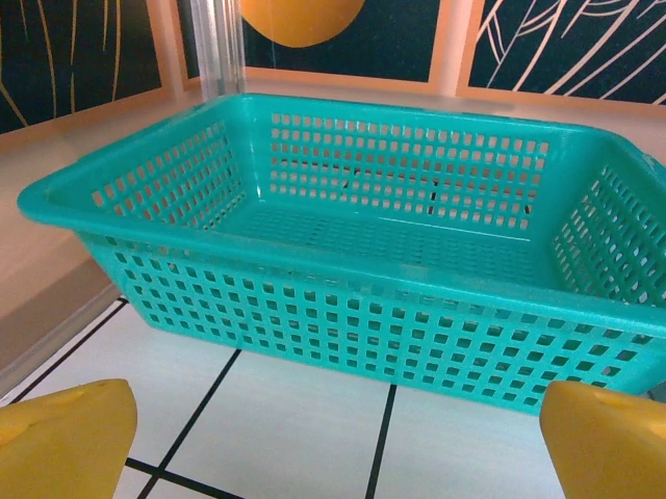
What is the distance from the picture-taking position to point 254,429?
21.6 cm

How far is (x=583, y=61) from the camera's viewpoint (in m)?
0.392

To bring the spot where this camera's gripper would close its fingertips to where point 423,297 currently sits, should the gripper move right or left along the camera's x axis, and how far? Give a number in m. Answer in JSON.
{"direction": "right", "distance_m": 0.039}

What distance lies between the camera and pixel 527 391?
0.677ft

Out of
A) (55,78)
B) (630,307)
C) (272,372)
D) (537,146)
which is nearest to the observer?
(630,307)

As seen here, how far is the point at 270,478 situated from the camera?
19.5 centimetres

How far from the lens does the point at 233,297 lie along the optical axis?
0.222 metres

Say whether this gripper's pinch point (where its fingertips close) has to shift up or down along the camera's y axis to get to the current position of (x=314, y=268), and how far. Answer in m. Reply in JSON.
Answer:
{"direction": "up", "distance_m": 0.027}

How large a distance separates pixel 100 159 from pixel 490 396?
26.5cm

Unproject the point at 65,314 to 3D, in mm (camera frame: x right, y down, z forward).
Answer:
(-216, 51, 332)

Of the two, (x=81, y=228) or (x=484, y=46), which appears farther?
(x=484, y=46)

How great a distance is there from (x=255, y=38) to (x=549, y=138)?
1.100 feet

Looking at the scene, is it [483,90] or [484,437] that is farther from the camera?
[483,90]

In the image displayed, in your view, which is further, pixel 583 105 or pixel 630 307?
pixel 583 105

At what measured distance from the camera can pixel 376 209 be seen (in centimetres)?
39.9

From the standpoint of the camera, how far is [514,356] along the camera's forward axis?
188 mm

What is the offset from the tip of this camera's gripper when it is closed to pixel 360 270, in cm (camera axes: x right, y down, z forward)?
(1.0, -2.7, 6.7)

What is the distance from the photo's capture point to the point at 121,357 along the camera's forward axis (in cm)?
25.5

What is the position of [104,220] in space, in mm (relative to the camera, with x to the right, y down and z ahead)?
(-105, -14, 189)

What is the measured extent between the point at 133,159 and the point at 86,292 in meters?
0.150

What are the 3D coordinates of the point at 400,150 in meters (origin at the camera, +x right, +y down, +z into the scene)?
(0.063, -0.093, 0.375)

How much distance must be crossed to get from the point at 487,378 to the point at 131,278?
19.9 cm

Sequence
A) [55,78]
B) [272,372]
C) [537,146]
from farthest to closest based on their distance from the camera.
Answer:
[537,146] > [55,78] > [272,372]

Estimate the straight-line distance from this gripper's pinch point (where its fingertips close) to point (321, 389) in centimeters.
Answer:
15.3

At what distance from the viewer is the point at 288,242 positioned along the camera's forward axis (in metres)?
0.364

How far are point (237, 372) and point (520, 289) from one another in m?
0.169

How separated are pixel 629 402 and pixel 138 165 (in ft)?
0.938
